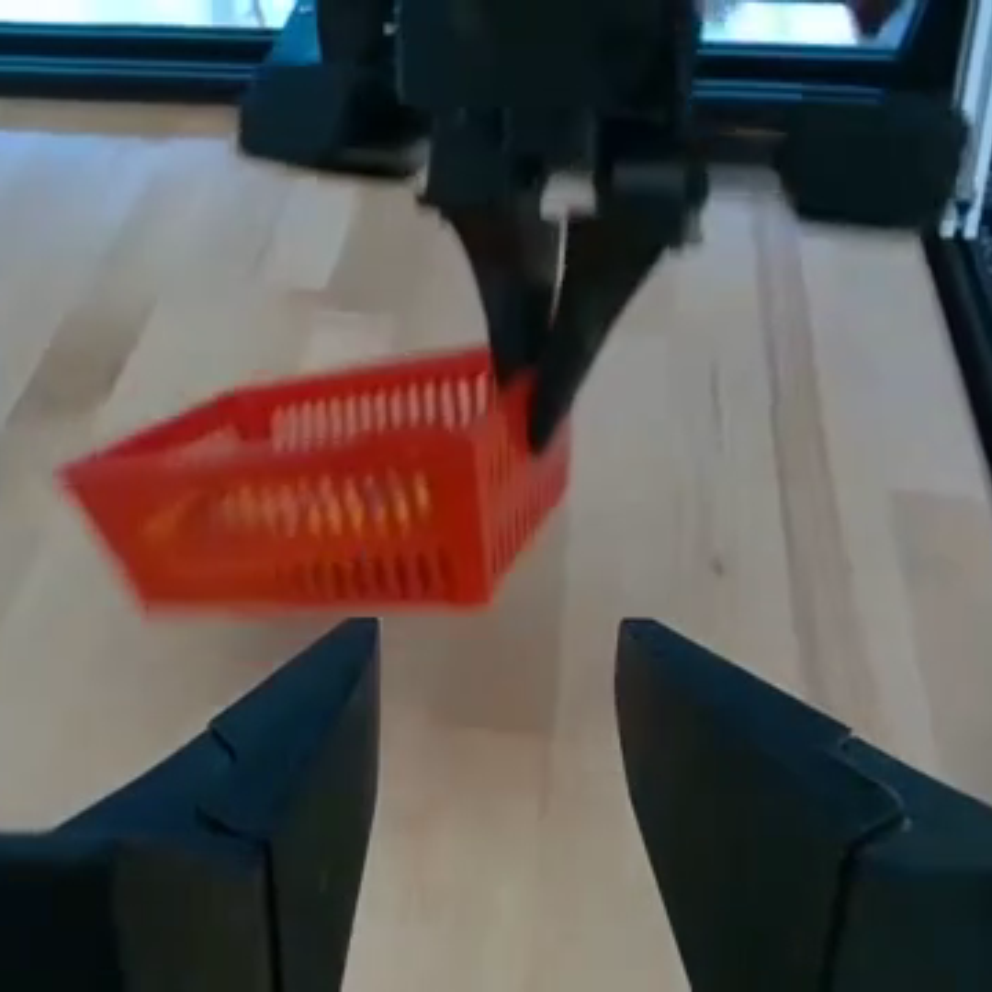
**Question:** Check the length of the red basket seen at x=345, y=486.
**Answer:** 15.1 cm.

